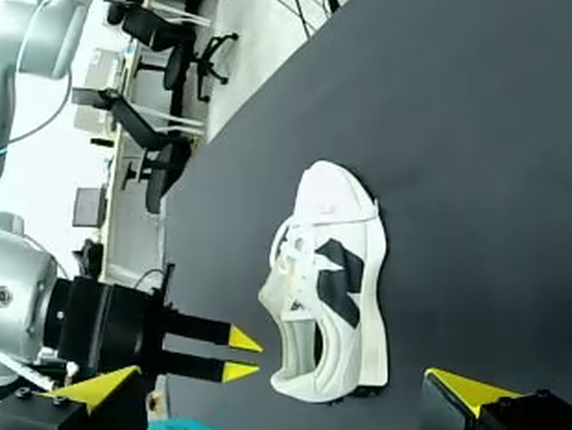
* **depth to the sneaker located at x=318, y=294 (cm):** 40.2
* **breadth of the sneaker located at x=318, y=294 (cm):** 12.4
